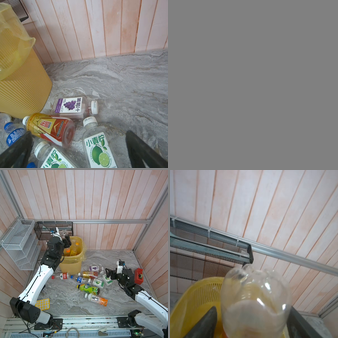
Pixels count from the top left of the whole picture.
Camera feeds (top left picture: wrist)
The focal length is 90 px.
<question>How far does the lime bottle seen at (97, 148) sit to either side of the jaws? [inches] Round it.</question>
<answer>right 2 inches</answer>
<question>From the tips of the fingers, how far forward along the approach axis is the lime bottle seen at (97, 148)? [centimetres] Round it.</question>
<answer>roughly 7 centimetres</answer>
